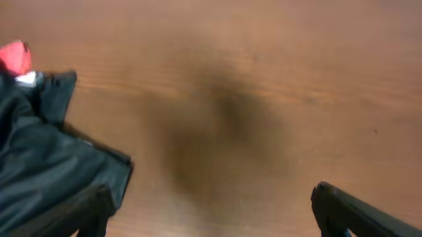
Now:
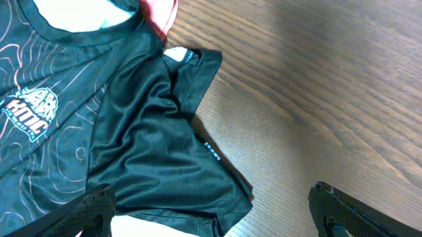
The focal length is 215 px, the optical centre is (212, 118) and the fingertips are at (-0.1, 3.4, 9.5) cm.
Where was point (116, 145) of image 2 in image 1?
out of view
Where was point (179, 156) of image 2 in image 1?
[53, 158]
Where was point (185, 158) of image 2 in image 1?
[60, 157]
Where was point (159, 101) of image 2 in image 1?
[23, 121]
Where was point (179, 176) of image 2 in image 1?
[59, 174]
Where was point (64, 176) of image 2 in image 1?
out of view
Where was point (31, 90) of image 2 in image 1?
out of view
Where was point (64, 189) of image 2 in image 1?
out of view
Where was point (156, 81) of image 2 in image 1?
[14, 104]
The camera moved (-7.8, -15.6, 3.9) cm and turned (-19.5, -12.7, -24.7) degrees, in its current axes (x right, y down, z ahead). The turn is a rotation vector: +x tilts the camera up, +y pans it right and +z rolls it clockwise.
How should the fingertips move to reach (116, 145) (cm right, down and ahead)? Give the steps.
In image 1: out of view, so can't triangulate
Depth by eye ≈ 24.4 cm
Right of the camera = (x − centre x) × depth ÷ focal length = (116 − 212) × 24.4 ÷ 215 = -10.9 cm
Down from the camera = (y − centre y) × depth ÷ focal length = (145 − 118) × 24.4 ÷ 215 = 3.1 cm
From the fingertips = (right, down, depth) − fingertips = (-10.9, 3.1, 24.4) − (-0.1, 3.4, 9.5) = (-10.8, -0.3, 14.9) cm
Is that point where the fingertips would close? no
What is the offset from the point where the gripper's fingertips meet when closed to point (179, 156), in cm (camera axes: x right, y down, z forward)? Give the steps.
In image 1: (53, 158)
Lens distortion: small
With the camera's turn undone = (53, 158) rotated by (19.5, 12.7, 24.7) degrees = (124, 31)
Disparity in y = 31 − 156 = -125 px
Pixels from centre = 31 − 118 = -87 px
Depth = (focal length × move down − pixels from centre × move ahead) ÷ disparity = (215 × (-15.6) − (-87) × 3.9) ÷ (-125) = (-3354 − (-339.3)) ÷ (-125) = -3014.7 ÷ (-125) = 24.1 cm
Right of the camera = (x − centre x) × depth ÷ focal length = (179 − 212) × 24.1 ÷ 215 = -3.7 cm
Down from the camera = (y − centre y) × depth ÷ focal length = (156 − 118) × 24.1 ÷ 215 = 4.3 cm
From the fingertips = (right, down, depth) − fingertips = (-3.7, 4.3, 24.1) − (-0.1, 3.4, 9.5) = (-3.6, 0.9, 14.6) cm
Is that point where the fingertips would close? no
